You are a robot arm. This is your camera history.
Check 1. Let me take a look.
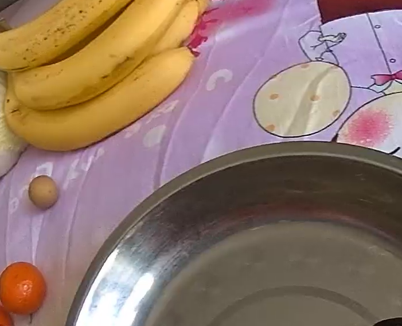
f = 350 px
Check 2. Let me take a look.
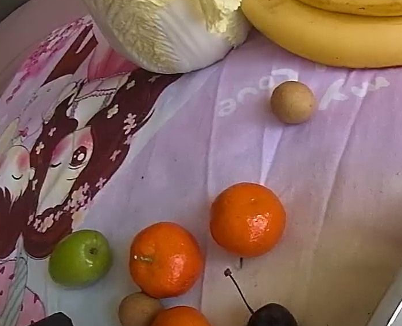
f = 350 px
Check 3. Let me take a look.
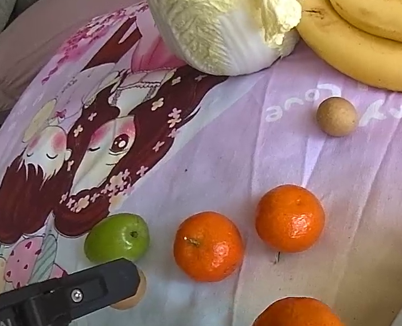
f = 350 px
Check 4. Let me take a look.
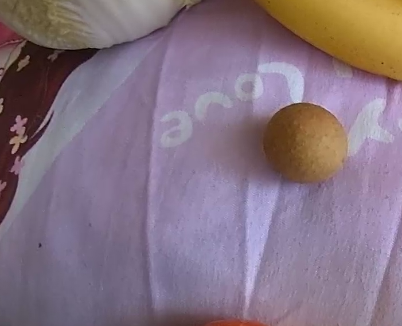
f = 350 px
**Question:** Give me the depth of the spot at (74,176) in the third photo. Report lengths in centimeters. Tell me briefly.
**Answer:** 34.3 cm from the camera.

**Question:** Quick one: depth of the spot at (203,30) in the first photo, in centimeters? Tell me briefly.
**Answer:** Looks like 29.9 cm.

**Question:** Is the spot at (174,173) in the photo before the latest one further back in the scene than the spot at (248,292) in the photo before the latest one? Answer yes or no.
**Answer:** Yes.

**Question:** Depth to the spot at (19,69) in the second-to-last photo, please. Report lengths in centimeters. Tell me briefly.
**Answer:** Approximately 95.2 cm.

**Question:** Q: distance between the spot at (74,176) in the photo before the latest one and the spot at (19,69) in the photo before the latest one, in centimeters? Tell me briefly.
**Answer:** Just about 81.1 cm.

